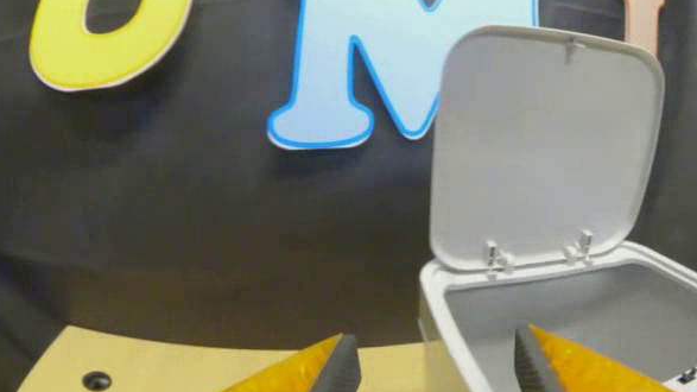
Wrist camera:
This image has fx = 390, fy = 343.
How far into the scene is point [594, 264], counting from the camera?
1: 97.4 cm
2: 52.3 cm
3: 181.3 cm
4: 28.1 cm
4
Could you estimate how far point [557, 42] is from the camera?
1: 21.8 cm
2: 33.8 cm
1
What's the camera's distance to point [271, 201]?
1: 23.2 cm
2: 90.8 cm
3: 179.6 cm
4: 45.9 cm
4
